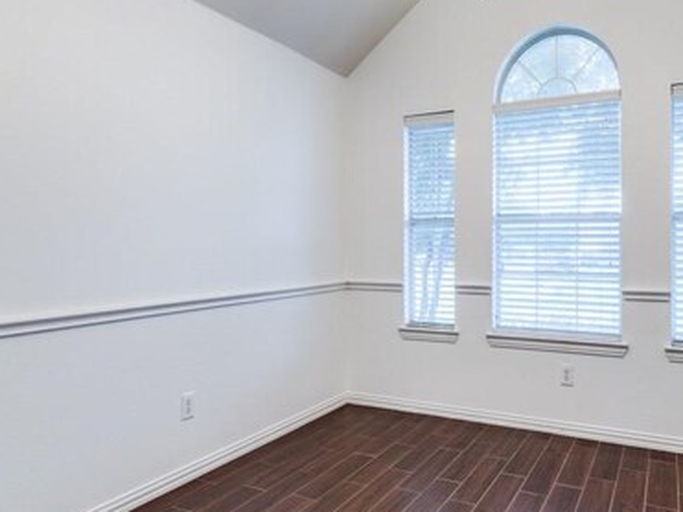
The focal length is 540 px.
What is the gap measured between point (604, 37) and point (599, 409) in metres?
2.24

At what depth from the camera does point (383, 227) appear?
3913 mm

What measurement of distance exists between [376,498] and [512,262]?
5.54ft

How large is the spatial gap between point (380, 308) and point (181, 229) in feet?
5.37

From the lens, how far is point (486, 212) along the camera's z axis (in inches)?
136

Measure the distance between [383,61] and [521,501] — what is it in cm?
297

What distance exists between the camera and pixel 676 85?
2.78 metres

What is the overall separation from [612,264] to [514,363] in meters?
0.88

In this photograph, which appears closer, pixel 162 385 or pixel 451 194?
pixel 162 385

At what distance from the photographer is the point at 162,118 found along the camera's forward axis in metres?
2.76

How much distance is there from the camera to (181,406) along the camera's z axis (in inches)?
113

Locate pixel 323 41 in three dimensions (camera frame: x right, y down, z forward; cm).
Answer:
(-10, -143, 357)

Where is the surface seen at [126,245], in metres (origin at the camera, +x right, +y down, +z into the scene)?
(-0.96, -0.05, 2.61)

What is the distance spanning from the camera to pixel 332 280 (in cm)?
397

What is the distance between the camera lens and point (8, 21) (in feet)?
7.16

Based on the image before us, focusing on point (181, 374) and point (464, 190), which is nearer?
point (181, 374)

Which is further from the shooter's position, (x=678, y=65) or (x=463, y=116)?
(x=463, y=116)

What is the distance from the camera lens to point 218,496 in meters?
2.73

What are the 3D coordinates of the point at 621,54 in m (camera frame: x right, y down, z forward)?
(1.65, -1.19, 2.93)

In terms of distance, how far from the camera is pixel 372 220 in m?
3.96

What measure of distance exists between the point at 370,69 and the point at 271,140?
1052 mm
